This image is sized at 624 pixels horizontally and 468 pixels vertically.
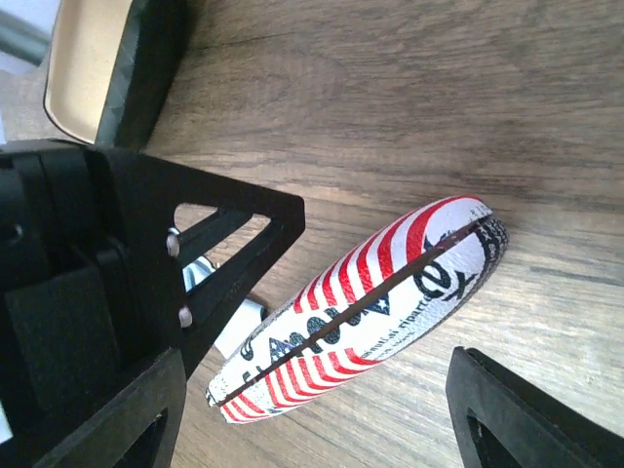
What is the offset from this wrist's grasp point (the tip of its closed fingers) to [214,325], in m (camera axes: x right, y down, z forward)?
(-0.030, -0.007, 0.019)

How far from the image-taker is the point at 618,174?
0.12 metres

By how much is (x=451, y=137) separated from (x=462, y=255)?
2.35 inches

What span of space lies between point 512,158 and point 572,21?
0.145 ft

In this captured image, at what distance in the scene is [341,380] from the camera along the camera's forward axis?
0.443ft

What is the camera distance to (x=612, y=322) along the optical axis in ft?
0.41

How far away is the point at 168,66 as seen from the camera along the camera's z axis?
24.1 centimetres

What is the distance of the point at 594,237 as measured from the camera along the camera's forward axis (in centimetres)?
12.3

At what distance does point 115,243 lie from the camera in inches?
3.34

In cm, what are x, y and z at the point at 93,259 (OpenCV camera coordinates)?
(-4.5, 0.5, 7.8)

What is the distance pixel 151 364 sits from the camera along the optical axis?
85 mm

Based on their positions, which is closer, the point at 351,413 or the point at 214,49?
the point at 351,413

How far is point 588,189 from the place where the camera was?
4.81 inches

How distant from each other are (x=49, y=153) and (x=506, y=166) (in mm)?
138

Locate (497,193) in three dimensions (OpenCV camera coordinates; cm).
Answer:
(6.9, -1.5, 14.0)

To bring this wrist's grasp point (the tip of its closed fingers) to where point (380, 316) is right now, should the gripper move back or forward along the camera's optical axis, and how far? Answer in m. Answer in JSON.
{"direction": "forward", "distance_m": 0.019}

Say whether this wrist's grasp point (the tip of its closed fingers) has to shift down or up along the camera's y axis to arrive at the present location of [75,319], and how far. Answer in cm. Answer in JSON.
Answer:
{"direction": "up", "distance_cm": 1.8}

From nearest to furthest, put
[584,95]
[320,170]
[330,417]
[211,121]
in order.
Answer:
[584,95], [320,170], [330,417], [211,121]

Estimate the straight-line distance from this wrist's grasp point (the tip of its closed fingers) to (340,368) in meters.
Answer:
0.04

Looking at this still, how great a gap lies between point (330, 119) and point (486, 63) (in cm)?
7.2

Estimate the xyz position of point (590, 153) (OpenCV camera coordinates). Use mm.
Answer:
(90, -26, 120)

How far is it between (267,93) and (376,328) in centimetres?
14.5

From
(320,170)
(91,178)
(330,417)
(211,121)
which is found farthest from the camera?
(211,121)

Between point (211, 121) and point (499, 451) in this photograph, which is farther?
point (211, 121)

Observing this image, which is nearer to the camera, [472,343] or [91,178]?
[91,178]

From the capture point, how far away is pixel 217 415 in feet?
0.96

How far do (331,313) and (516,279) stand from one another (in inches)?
2.84
